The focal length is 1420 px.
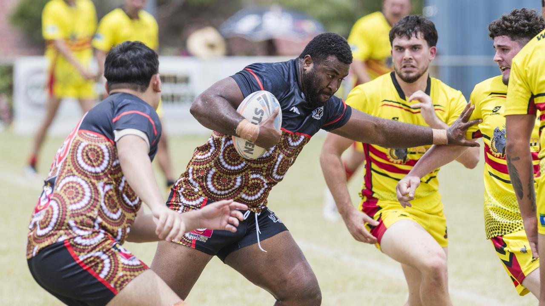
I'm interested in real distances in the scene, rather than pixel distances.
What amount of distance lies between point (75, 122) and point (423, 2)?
42848 mm

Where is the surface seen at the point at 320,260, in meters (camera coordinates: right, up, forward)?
(0.45, -1.01, 13.30)

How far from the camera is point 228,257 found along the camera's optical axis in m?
8.26

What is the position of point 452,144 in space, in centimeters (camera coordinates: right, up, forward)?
(109, 5, 859)

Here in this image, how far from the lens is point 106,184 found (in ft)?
20.9

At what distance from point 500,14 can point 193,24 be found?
31417 mm

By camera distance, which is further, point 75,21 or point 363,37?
point 75,21

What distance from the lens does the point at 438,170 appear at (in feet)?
31.3

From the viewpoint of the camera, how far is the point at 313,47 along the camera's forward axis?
7828 millimetres

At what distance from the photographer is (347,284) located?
11.9m

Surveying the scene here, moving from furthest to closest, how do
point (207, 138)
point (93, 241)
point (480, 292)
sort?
point (207, 138)
point (480, 292)
point (93, 241)

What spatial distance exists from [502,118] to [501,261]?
894mm

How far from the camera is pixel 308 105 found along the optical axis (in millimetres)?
8039

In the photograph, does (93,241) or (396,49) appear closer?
(93,241)

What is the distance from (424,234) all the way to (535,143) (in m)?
1.01

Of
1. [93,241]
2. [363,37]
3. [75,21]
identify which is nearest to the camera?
[93,241]

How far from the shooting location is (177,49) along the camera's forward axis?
63.5 m

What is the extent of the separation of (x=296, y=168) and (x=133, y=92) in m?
17.9

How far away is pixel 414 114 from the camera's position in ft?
31.1

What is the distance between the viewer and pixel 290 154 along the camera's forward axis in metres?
8.19

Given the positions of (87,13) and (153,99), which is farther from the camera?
(87,13)

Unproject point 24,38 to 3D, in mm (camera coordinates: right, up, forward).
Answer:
(-10316, 4791, 59094)

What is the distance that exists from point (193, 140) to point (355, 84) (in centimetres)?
1483
